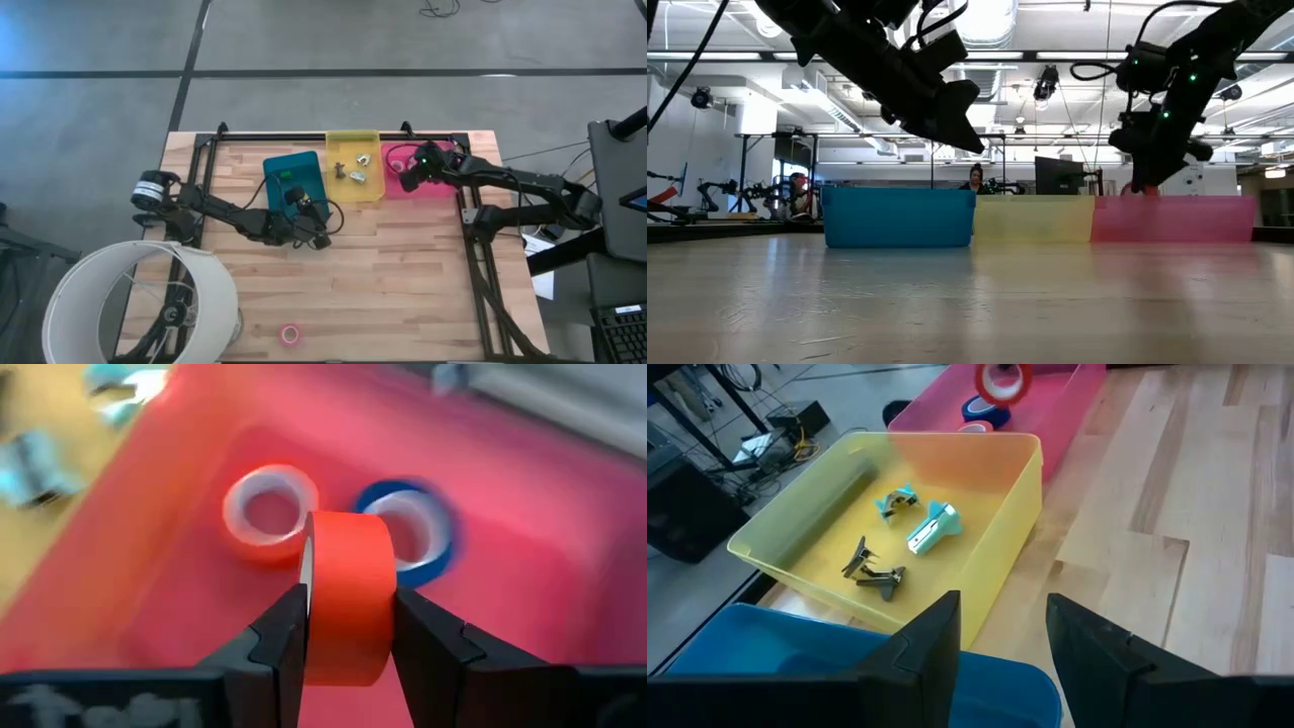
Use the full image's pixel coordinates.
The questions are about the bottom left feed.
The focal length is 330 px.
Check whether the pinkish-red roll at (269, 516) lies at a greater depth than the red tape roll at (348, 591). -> yes
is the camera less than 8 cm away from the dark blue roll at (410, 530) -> no
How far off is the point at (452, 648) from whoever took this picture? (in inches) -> 2.5 in
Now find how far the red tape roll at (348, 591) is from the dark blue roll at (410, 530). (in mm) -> 111 mm
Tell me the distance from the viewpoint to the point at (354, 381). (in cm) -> 23.0 cm
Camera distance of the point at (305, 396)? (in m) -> 0.224 m
